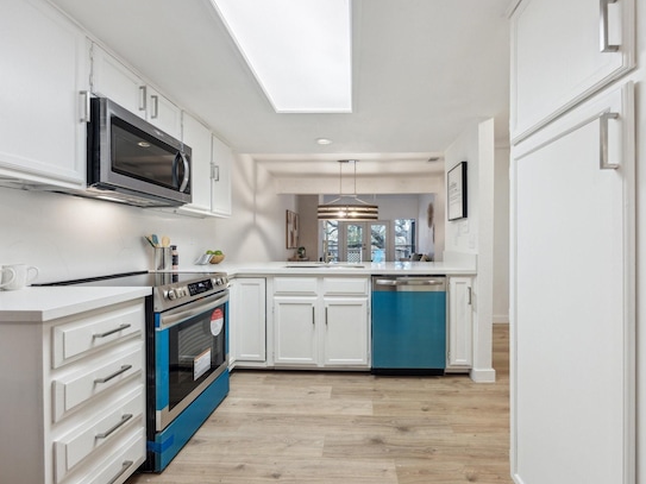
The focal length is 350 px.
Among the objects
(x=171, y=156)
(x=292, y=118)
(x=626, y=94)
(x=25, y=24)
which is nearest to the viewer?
(x=626, y=94)

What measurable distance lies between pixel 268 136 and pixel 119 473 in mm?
2628

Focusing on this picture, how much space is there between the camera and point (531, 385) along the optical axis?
1.35 meters

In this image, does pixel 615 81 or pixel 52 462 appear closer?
pixel 615 81

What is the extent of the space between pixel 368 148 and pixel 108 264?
8.19 ft

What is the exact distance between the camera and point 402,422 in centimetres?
212

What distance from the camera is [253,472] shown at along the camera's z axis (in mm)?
1692

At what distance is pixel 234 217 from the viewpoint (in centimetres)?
417

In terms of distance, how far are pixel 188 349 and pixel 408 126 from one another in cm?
236

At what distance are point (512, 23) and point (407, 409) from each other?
225 cm

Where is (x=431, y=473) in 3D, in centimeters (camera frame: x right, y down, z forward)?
(52, 112, 164)

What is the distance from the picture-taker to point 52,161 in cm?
150

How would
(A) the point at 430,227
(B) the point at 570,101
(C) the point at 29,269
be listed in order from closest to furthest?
(B) the point at 570,101 → (C) the point at 29,269 → (A) the point at 430,227

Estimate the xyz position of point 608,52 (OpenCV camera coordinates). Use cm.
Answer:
(76, -50, 88)

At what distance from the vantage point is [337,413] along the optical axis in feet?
7.45

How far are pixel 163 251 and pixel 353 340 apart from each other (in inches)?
66.0

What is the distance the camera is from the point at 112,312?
1465 mm

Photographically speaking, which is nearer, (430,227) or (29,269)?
(29,269)

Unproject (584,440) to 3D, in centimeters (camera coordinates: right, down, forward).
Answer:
(81, 61, 103)

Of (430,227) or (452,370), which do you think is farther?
(430,227)

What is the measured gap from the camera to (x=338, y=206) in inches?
180

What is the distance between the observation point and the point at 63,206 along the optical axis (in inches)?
76.1

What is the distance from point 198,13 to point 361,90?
1.07m
